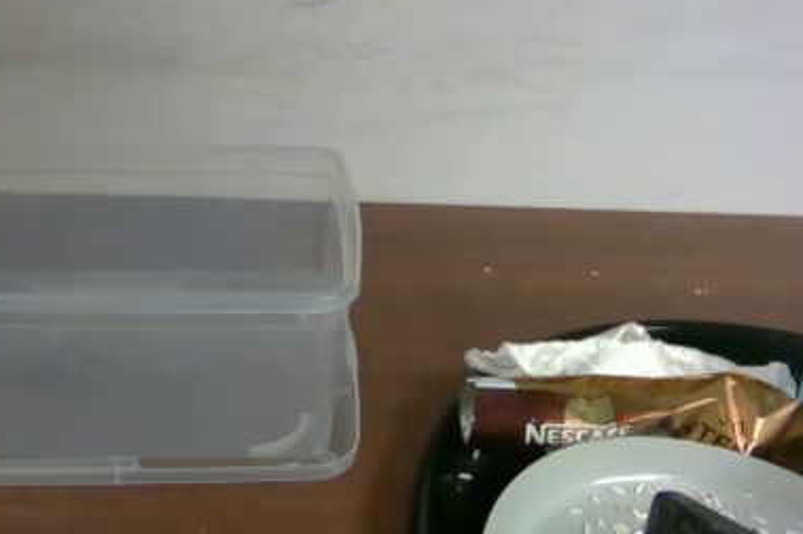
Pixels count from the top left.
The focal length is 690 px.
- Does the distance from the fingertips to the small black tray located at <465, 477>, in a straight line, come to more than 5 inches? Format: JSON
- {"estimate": true}
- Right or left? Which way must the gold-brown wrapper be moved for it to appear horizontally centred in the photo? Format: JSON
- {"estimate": "left"}
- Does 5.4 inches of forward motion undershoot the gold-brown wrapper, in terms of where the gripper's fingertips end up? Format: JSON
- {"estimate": true}
